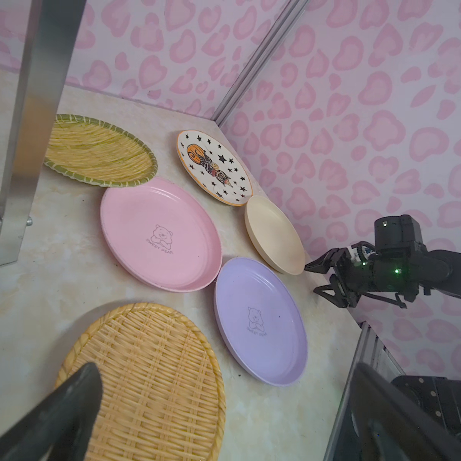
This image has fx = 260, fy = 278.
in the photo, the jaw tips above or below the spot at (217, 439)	Above.
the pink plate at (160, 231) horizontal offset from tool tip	Left by 10.2 cm.
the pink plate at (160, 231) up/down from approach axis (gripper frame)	Down by 9.7 cm.
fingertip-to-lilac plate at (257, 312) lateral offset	Right by 5.7 cm.
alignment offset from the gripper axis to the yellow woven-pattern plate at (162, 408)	Left by 6.4 cm, down by 18.5 cm.
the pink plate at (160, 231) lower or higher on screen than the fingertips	Higher.
